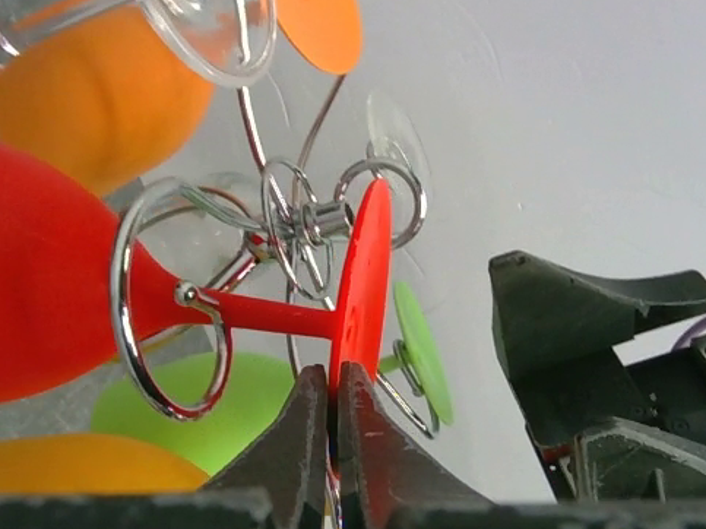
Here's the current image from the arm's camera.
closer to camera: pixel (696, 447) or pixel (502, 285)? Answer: pixel (696, 447)
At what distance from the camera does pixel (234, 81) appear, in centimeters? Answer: ~17.4 cm
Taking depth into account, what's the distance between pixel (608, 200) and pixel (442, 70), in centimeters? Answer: ~19.8 cm
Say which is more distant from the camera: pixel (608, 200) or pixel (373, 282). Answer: pixel (608, 200)
